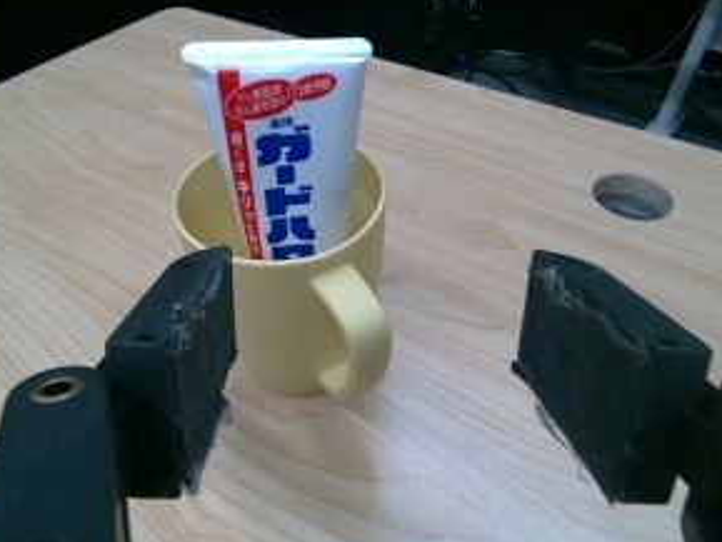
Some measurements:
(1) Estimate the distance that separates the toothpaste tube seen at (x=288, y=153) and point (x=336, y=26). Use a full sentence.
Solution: Measured point to point, the toothpaste tube seen at (x=288, y=153) and point (x=336, y=26) are 1227 mm apart.
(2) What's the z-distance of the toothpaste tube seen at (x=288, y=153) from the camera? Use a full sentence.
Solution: Seen from the camera, the toothpaste tube seen at (x=288, y=153) lies at a depth of 192 mm.
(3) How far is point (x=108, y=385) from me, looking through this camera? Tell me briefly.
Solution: The range from the camera to point (x=108, y=385) is 68 mm.
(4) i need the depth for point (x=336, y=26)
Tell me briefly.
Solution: Point (x=336, y=26) sits 1291 mm from the camera.
